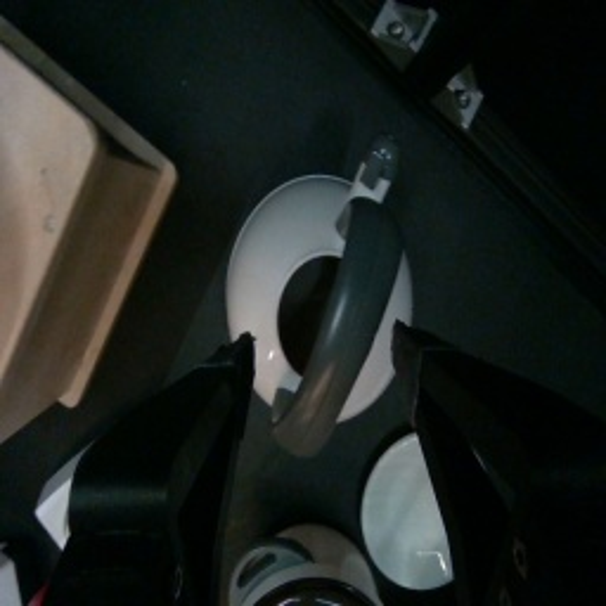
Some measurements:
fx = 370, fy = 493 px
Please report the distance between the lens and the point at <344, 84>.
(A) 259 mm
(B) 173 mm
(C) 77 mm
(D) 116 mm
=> A
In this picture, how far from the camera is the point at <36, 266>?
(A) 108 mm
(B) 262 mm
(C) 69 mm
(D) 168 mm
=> D
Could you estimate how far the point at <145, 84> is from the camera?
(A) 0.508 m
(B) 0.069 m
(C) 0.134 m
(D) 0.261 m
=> D
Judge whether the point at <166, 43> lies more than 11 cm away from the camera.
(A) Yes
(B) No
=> A
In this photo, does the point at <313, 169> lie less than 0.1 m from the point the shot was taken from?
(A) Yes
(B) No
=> B
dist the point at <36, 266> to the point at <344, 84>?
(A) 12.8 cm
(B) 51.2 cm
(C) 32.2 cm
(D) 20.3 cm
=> D
